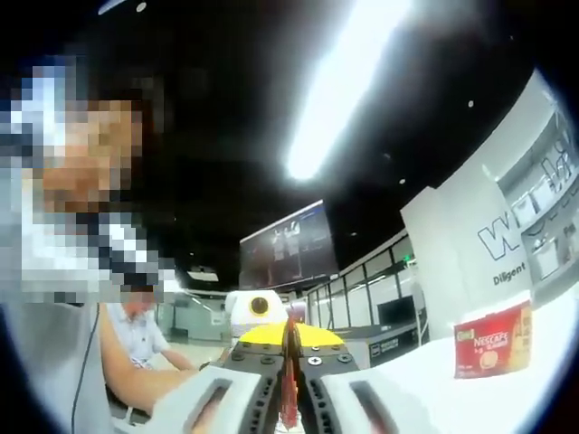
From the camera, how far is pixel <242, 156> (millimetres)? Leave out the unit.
2018
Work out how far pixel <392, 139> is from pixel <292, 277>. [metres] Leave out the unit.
1.981
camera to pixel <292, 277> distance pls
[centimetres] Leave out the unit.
82.3
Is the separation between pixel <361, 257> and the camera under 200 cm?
No
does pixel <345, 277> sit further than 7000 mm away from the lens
No
